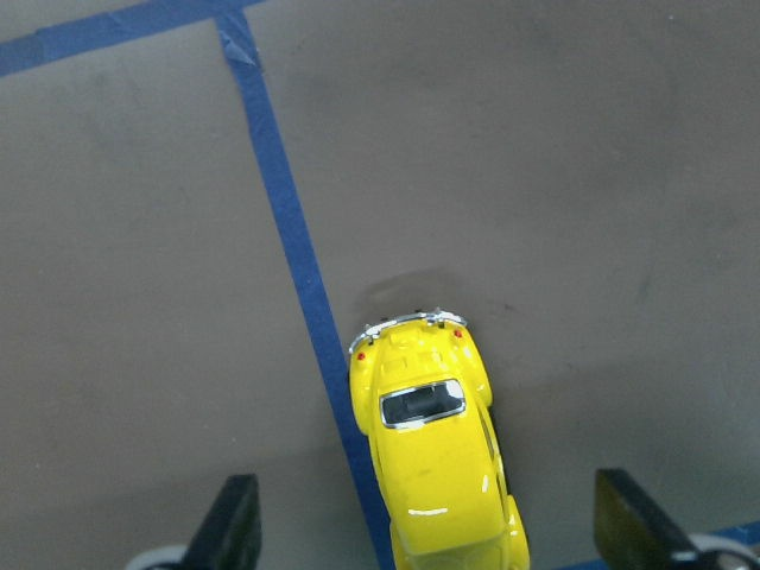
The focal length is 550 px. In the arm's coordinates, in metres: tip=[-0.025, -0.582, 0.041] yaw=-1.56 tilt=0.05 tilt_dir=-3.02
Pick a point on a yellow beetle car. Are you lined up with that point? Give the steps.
Yellow beetle car: pixel (432, 457)
Spot straight below the gripper: (422, 479)
Gap right in the picture ≈ 0.003 m
Gap up in the picture ≈ 0.006 m
Picture right, in the arm's axes = (cos(yaw), sin(yaw)) = (cos(-1.56), sin(-1.56)) = (0.011, -1.000)
Picture up, in the arm's axes = (-sin(yaw), cos(yaw)) = (1.000, 0.011)
Move = gap right × picture right + gap up × picture up = 0.003 × (0.011, -1.000) + 0.006 × (1.000, 0.011) = (0.006, -0.003) m
Target = tip + move = (-0.025, -0.582) + (0.006, -0.003) = (-0.019, -0.585) m
Distance to move = √(0.006² + (-0.003)²) = 0.007 m
Lined up (within 0.02 m)? 0.007 < 0.02, so yes
